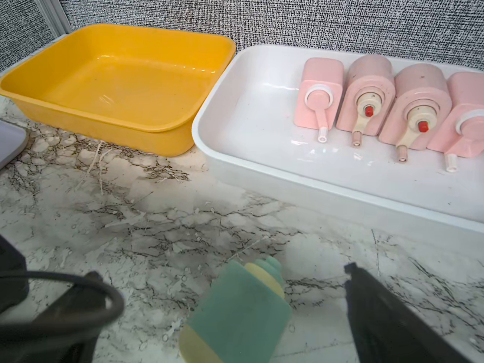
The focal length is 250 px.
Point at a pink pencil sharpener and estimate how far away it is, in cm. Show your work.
Location: (323, 72)
Endpoints: (298, 95), (339, 103)
Span in the image = sqrt((339 - 298)**2 + (103 - 95)**2) = 42 px
Real span ~ 5.5 cm
Distance from the camera = focal length * real span / span in the image = 250 * 5.5 / 42 = 32.7 cm
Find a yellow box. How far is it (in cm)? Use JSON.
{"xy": [120, 83], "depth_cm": 51.0}
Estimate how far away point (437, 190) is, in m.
0.298
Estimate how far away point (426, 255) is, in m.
0.252
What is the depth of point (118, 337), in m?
0.226
